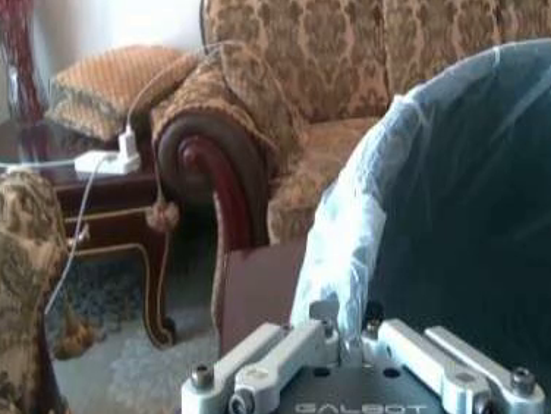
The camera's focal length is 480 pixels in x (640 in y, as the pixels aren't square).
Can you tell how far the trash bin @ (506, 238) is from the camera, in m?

It's roughly 0.271 meters from the lens.

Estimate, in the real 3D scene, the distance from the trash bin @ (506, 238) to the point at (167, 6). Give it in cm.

About 221.6 centimeters apart.

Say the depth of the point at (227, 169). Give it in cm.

It's roughly 150.6 centimeters from the lens.

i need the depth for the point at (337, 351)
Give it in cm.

Looks like 16.9 centimeters.

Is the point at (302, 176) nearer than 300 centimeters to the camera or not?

Yes.

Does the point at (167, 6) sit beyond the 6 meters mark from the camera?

No.

